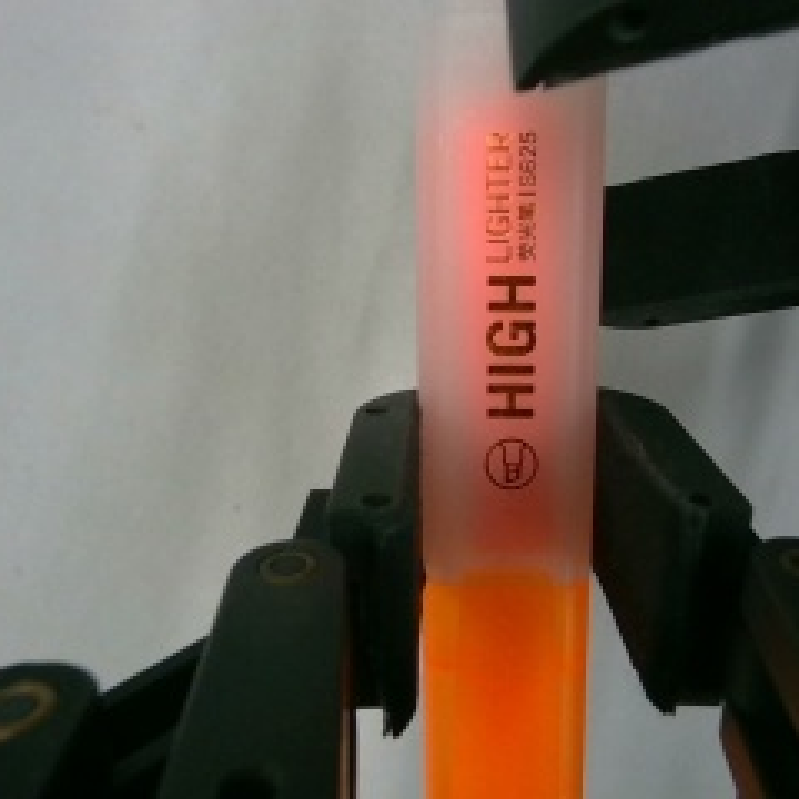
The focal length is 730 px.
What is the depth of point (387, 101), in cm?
17.6
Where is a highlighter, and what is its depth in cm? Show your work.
Position in the image: (507, 141)
Edge pixels: (421, 398), (594, 402)
Span in the image = √((594 − 421)² + (402 − 398)²) = 173 px
True span ≈ 2.0 cm
Depth = focal length × true span / span in the image = 730 × 2.0 / 173 = 8.4 cm
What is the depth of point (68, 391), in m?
0.170
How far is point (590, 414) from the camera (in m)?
0.085
